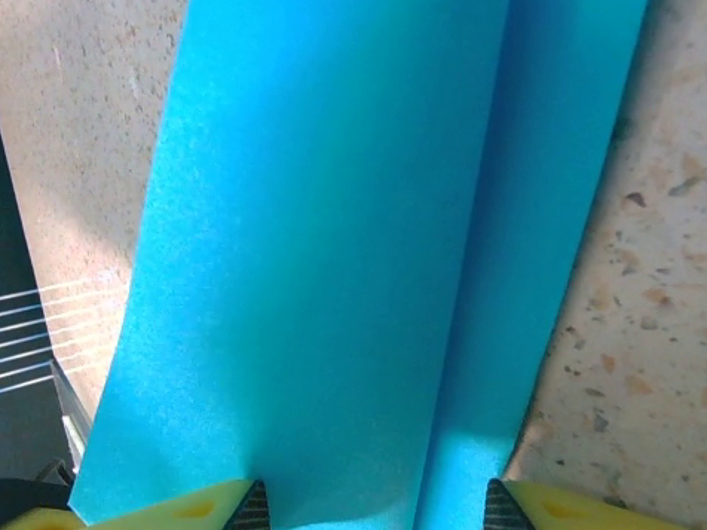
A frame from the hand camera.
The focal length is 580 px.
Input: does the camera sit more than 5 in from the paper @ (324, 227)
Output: No
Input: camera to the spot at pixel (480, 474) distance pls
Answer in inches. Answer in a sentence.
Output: The camera sees the spot at pixel (480, 474) at a depth of 3.8 in.
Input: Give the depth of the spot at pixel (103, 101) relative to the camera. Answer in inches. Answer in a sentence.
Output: The depth of the spot at pixel (103, 101) is 9.8 in.
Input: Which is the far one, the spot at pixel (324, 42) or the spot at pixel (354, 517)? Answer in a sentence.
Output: From the camera's viewpoint, the farther of the spot at pixel (324, 42) and the spot at pixel (354, 517) is the spot at pixel (354, 517).
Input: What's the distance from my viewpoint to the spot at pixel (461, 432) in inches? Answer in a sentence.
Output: The distance between the lens and the spot at pixel (461, 432) is 3.8 in.
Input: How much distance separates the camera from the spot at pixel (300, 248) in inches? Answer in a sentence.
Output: Measured from the camera, the spot at pixel (300, 248) is 3.4 in away.
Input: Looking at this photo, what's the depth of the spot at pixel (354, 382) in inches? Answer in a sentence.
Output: The estimated depth of the spot at pixel (354, 382) from the camera is 3.6 in.
